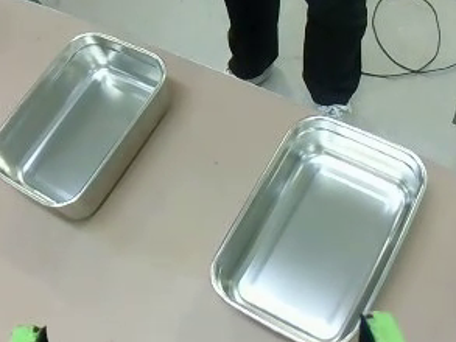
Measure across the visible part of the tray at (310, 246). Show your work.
Real span ≈ 13.5 cm
Edge pixels: (251, 195), (389, 264)
Span in pixels = sqrt((389 - 251)^2 + (264 - 195)^2) = 154 px
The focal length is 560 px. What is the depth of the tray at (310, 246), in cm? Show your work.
Distance from the camera = focal length * real span / span in pixels = 560 * 13.5 / 154 = 49.1 cm
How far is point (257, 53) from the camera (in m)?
1.487
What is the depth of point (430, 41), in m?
1.590
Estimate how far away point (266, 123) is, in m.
0.556
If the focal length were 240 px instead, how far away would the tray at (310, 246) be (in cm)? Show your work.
Distance from the camera = focal length * real span / span in pixels = 240 * 13.5 / 154 = 21.0 cm
